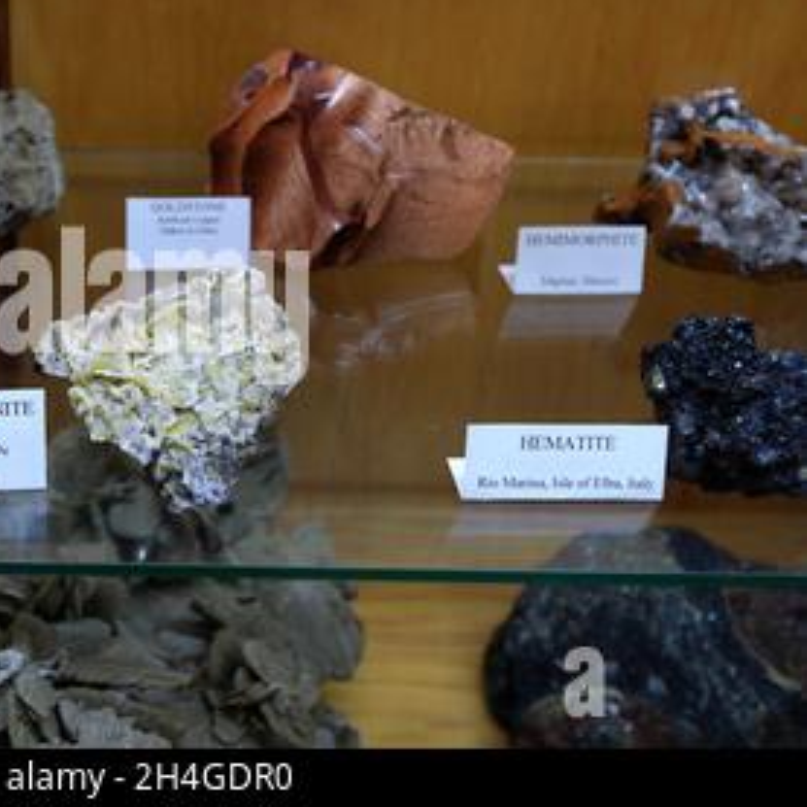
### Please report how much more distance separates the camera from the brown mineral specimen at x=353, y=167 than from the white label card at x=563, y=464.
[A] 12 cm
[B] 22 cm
A

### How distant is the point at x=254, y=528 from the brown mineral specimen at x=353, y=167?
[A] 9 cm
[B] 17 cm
B

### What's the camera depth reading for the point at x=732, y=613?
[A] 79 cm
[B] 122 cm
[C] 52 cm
A

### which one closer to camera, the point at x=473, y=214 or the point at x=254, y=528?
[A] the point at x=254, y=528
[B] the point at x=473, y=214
A

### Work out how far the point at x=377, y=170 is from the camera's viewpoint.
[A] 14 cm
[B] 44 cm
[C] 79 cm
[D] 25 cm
C

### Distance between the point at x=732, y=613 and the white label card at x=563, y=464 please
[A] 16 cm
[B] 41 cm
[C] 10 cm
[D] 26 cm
A

